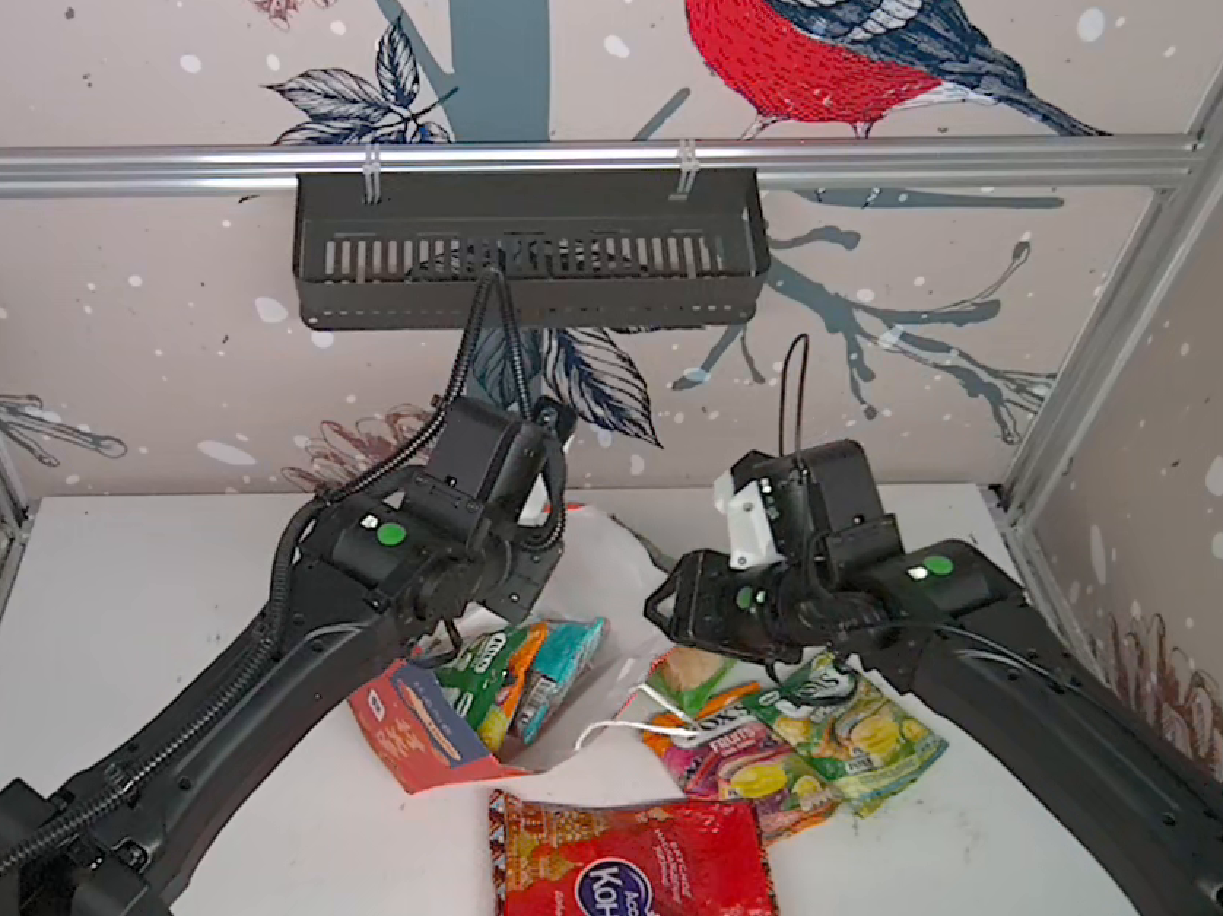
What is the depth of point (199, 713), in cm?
50.6
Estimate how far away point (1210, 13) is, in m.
0.864
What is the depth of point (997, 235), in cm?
102.4
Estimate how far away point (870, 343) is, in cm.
112.5
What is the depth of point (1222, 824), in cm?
46.8
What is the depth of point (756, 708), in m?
1.016
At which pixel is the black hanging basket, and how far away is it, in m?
(359, 258), 0.954 m
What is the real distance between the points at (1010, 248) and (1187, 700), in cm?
46.0
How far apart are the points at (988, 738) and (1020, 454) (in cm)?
80.2
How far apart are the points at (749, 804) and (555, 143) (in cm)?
61.7
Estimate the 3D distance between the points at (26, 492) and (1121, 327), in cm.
120.4
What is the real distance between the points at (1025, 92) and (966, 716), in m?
0.660
